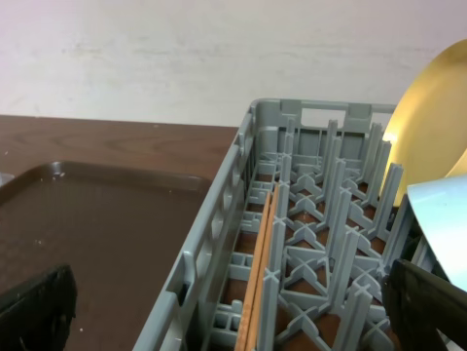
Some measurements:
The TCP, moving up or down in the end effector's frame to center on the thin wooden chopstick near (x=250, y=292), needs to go 13.1 centimeters down.
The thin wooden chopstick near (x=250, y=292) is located 18.6 centimeters from the end effector's fingertips.
